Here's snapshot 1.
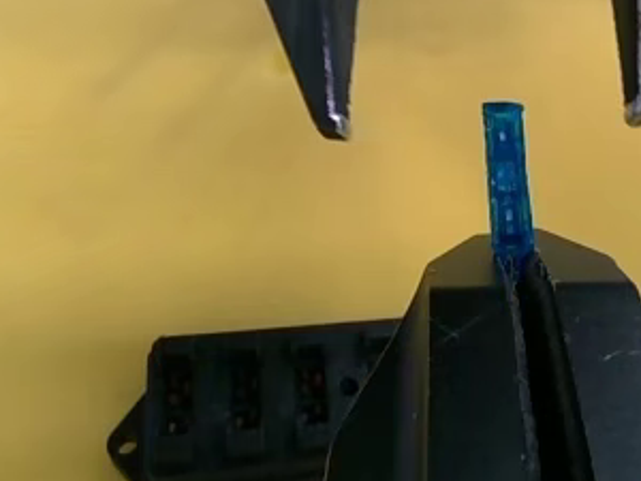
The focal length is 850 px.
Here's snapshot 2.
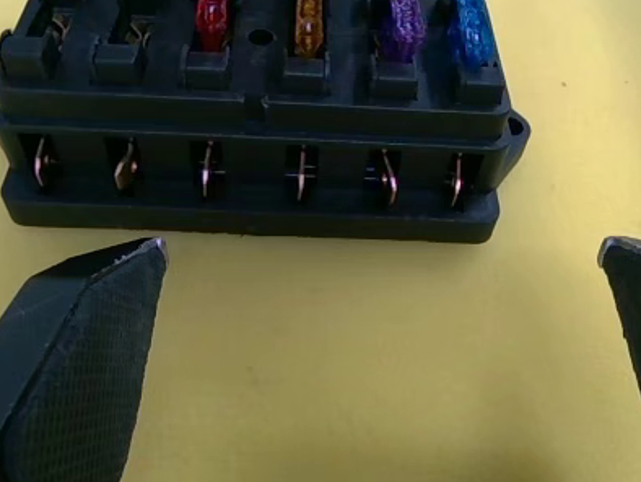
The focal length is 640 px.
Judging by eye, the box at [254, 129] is 11.3 cm from the camera.
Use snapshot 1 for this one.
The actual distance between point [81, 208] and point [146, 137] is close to 3.1 cm.
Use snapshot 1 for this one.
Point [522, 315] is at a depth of 8.0 cm.
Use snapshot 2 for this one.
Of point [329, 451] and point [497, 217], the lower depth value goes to point [329, 451].
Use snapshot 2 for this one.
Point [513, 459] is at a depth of 10.2 cm.
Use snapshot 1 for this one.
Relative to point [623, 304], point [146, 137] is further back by 19.7 cm.
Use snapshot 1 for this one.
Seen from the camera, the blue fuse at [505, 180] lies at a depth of 8.8 cm.
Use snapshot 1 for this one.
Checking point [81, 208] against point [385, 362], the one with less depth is point [385, 362].
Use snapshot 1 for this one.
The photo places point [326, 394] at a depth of 19.3 cm.
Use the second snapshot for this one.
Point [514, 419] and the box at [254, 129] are 6.5 cm apart.
